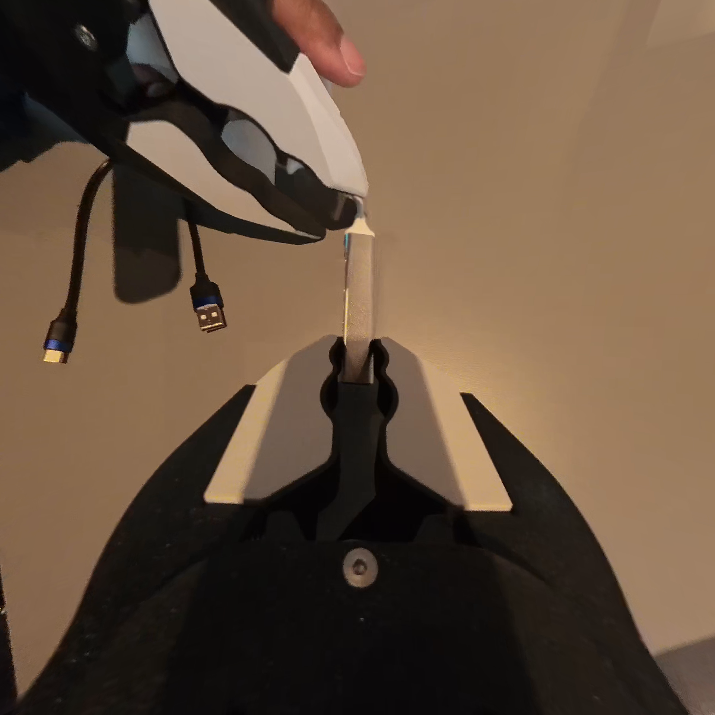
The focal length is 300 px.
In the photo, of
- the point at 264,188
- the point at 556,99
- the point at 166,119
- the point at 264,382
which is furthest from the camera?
the point at 556,99

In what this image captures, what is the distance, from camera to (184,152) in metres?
0.131

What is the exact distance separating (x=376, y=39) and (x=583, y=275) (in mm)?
199

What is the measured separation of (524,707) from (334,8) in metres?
0.328

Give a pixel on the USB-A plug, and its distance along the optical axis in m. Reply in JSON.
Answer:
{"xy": [209, 313], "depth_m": 0.168}

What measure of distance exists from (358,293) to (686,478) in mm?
170

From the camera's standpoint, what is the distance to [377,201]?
176 millimetres

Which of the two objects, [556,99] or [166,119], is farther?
[556,99]

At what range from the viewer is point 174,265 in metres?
0.185

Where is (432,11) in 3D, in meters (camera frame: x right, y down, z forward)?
(0.048, -0.223, 0.194)

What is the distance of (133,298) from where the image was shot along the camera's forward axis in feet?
0.605

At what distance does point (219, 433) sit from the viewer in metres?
0.078

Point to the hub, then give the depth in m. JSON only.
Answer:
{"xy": [358, 301], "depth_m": 0.148}

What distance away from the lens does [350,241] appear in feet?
0.501

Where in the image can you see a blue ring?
[58,348]

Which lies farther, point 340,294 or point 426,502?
point 340,294

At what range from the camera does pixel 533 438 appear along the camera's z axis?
5.69 inches

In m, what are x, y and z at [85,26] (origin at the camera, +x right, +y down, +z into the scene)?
(-0.087, -0.106, 0.096)

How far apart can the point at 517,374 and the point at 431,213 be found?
0.328 feet

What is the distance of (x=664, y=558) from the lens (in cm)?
13.0
